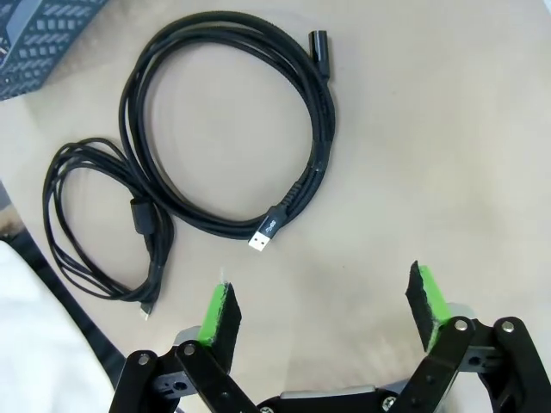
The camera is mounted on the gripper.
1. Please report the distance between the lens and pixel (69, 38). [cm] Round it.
21
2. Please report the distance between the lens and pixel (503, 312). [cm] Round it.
23
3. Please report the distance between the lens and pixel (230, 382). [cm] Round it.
8
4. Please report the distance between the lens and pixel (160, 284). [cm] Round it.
29
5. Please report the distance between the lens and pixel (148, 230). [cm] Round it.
25
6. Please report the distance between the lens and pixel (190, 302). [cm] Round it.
30
